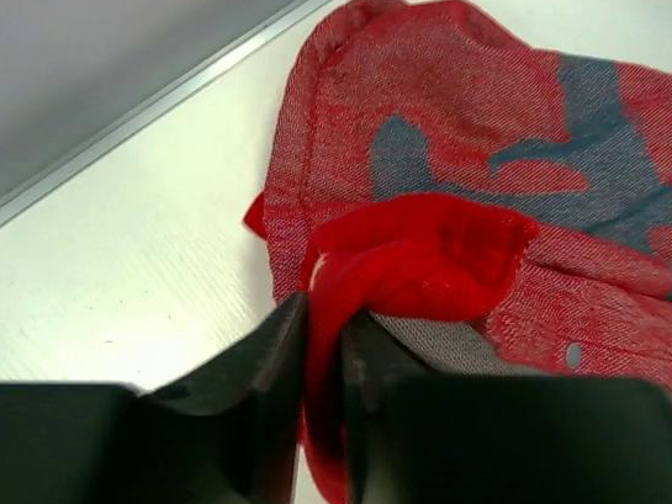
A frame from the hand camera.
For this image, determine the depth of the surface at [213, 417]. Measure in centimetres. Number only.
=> 4.8
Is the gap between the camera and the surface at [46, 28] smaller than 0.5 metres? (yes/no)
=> yes
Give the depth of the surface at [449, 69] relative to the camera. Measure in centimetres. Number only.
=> 24.9
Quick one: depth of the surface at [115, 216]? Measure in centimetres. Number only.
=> 28.1
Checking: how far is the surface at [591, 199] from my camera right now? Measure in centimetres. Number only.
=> 24.2
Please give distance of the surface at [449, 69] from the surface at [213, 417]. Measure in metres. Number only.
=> 0.241
